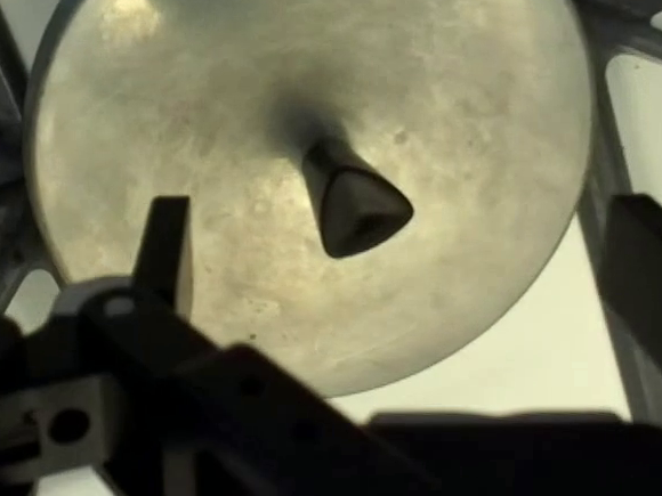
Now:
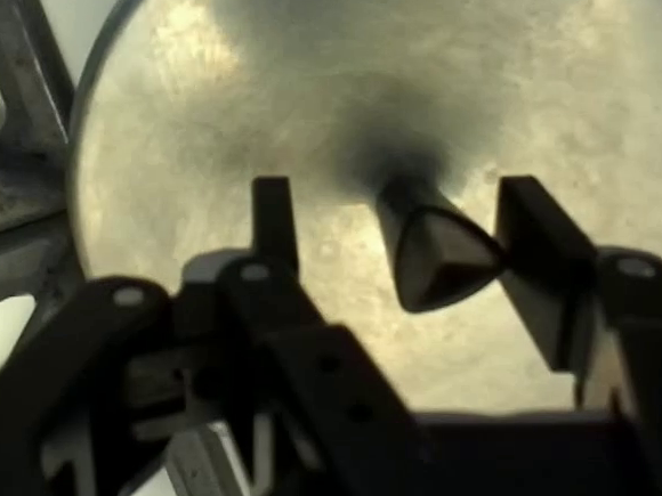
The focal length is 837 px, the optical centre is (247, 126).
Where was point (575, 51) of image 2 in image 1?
[469, 29]
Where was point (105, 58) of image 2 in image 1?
[57, 44]
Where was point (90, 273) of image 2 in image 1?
[48, 237]
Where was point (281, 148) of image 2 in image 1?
[218, 119]
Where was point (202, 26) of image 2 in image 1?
[145, 13]
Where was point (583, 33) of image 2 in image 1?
[475, 13]
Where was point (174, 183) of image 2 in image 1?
[123, 151]
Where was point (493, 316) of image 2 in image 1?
[404, 257]
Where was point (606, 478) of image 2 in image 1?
on the gripper
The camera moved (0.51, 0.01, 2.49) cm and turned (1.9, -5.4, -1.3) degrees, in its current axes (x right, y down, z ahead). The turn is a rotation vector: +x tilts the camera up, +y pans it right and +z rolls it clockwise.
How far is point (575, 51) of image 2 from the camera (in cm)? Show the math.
Match in image 1: (469, 29)
Lens distortion: small
With the camera's turn undone = (469, 29) rotated by (-1.9, 5.4, 1.3) degrees = (557, 61)
Shift in x = 557 - 575 = -18 px
Pixels from centre = 557 - 247 = 310 px
Depth = (focal length * move right - pixels from centre * move ahead) / shift = (837 * 0.51 - 310 * 2.49) / (-18) = (426.87 - 771.9) / (-18) = -345.03 / (-18) = 19.2 cm
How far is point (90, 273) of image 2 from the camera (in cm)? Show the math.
Match in image 1: (48, 237)
Lens distortion: small
With the camera's turn undone = (48, 237) rotated by (-1.9, 5.4, 1.3) degrees = (126, 260)
Shift in x = 126 - 90 = 36 px
Pixels from centre = 126 - 247 = -121 px
Depth = (focal length * move right - pixels from centre * move ahead) / shift = (837 * 0.51 - (-121) * 2.49) / 36 = (426.87 - (-301.29)) / 36 = 728.16 / 36 = 20.2 cm
